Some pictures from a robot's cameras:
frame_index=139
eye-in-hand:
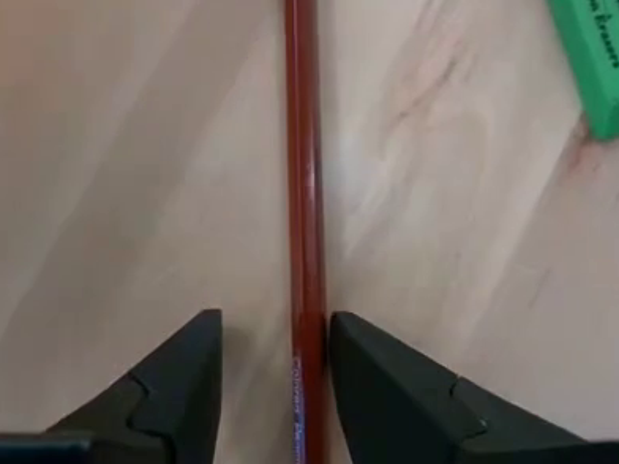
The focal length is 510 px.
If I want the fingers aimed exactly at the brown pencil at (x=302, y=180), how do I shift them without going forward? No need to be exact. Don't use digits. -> Right by zero centimetres; up by three centimetres.
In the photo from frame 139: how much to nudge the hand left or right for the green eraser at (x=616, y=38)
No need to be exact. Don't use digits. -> Right by seven centimetres.
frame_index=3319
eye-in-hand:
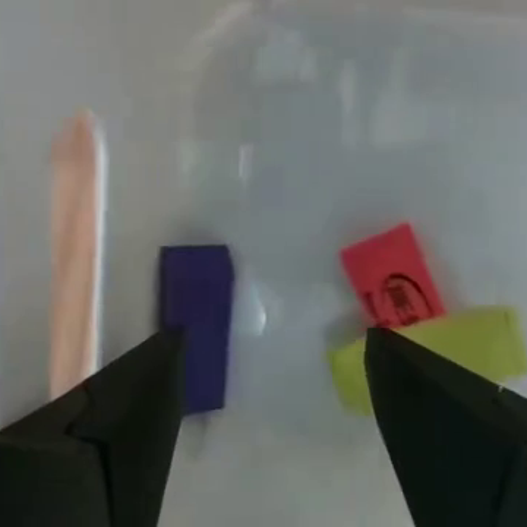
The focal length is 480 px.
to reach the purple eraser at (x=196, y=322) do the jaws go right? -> No.
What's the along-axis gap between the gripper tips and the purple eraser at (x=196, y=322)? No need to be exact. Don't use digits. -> Three centimetres.
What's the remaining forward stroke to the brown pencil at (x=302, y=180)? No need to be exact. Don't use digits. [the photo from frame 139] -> One centimetre.
